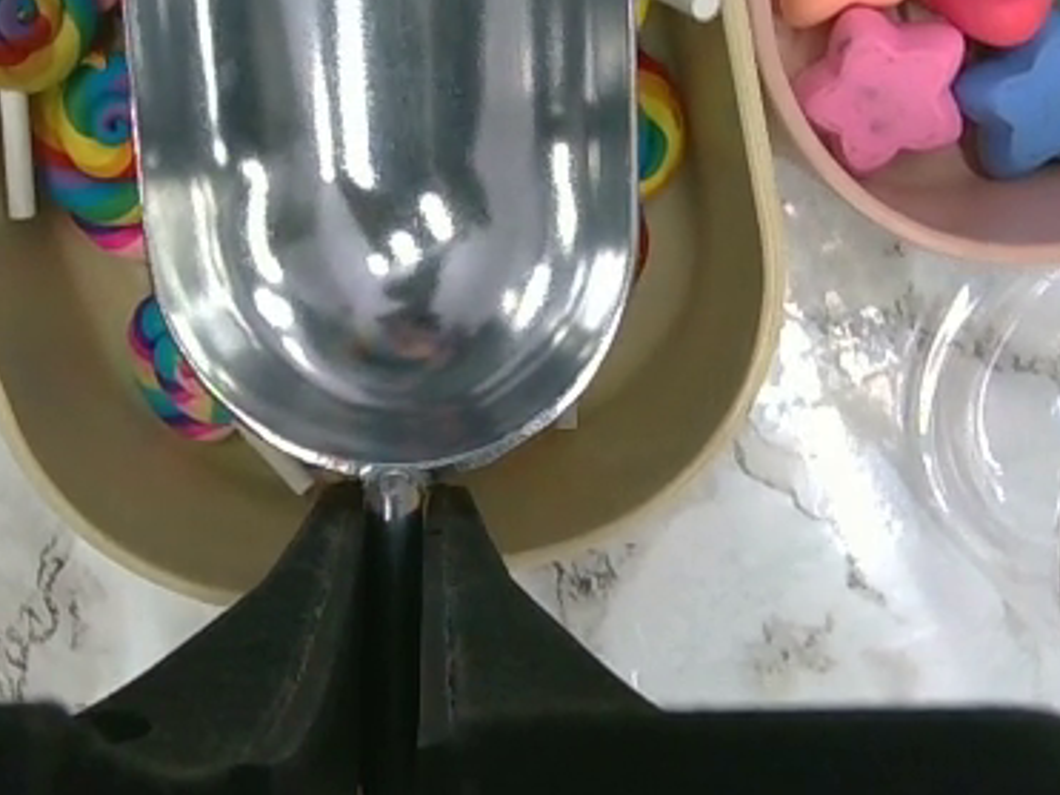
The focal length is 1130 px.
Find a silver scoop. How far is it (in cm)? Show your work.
Pixel: (370, 104)
Opposite edges: (140, 163), (634, 141)
Span in pixels = sqrt((634 - 140)**2 + (163 - 141)**2) = 494 px
Physical span ~ 5.5 cm
Distance from the camera = focal length * physical span / span in pixels = 1130 * 5.5 / 494 = 12.6 cm
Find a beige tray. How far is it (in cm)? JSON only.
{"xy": [727, 364], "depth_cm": 14.6}
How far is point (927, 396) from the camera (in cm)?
19.1
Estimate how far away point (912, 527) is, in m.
0.199
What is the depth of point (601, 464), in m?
0.155
